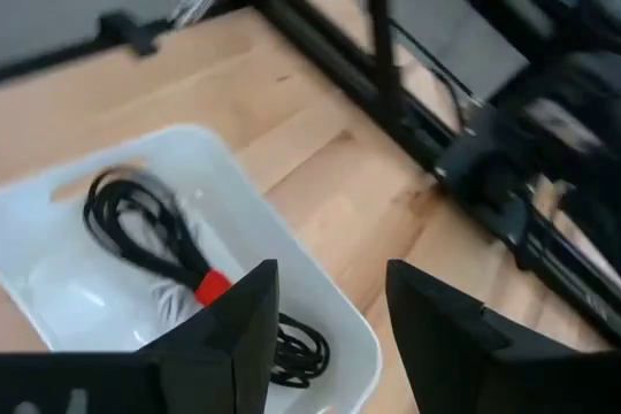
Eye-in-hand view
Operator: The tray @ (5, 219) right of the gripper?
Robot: No
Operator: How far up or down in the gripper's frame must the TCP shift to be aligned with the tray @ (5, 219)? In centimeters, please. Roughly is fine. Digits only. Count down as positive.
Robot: 4
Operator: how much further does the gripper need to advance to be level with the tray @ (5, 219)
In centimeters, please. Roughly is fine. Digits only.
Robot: 13
